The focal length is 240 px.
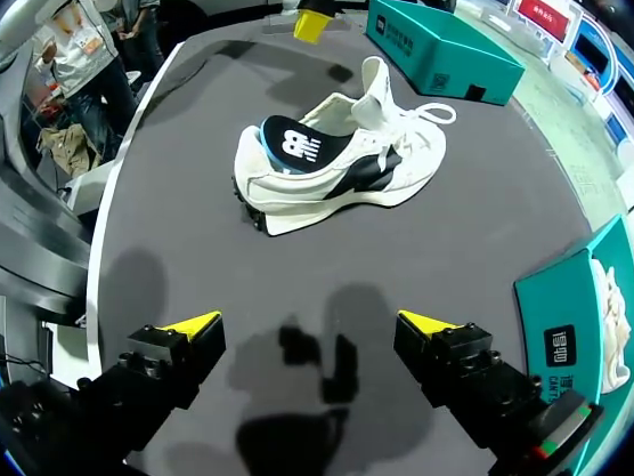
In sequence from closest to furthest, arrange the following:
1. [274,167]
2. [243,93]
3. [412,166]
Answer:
[274,167]
[412,166]
[243,93]

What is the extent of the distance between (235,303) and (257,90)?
0.393m

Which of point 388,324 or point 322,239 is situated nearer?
point 388,324

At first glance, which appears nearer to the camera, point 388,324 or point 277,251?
point 388,324

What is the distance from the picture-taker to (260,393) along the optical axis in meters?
0.218

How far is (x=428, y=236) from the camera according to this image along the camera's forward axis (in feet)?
0.943

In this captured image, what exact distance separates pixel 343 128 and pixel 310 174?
8.3 centimetres

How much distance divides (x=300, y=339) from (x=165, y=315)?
0.555 feet

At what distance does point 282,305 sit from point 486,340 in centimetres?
21.9

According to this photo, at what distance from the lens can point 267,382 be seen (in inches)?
8.77

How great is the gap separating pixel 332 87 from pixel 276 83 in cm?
11.3

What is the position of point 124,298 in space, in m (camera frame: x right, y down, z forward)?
(-0.266, 0.088, 0.251)

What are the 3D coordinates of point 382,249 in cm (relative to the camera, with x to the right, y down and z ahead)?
(7.8, 1.4, 28.2)

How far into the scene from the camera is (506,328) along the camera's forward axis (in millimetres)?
237

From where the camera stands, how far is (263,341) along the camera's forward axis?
24.1 cm

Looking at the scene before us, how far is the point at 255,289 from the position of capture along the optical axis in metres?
0.263

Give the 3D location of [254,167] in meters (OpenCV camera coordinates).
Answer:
(-0.055, -0.063, 0.204)

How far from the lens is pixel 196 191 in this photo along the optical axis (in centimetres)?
31.3

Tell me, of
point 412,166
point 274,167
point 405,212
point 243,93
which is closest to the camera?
point 274,167

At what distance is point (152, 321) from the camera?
0.242 m

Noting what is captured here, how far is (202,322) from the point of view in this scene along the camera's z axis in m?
0.091

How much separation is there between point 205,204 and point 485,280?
1.289ft

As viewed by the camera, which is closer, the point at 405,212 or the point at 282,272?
the point at 282,272
